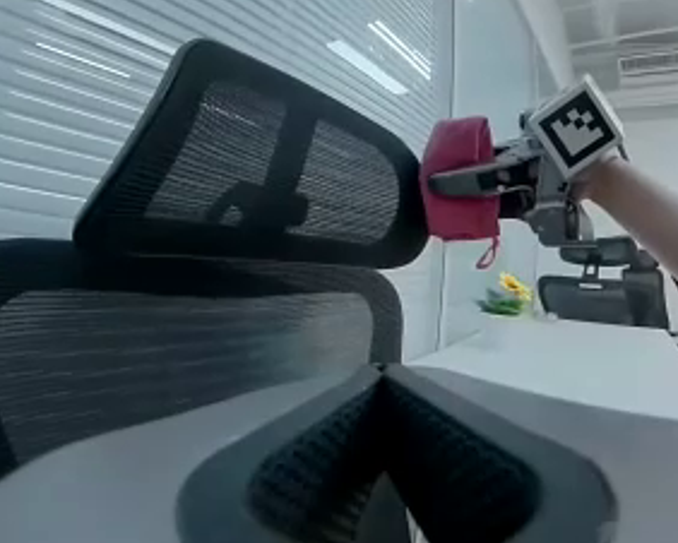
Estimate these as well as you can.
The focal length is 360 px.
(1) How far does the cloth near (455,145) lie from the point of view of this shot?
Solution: roughly 343 mm
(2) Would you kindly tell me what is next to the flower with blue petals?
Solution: The flower's petals are actually yellow rather than blue, and there are green leaves next to it.
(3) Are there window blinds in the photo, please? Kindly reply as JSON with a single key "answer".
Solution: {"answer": "yes"}
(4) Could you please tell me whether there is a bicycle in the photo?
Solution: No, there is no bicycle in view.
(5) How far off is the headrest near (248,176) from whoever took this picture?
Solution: roughly 291 mm
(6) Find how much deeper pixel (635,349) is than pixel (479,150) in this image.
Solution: roughly 529 mm
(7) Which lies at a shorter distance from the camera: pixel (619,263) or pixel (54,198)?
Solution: pixel (54,198)
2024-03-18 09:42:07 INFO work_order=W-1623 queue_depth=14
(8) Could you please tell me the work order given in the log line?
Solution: W-1623
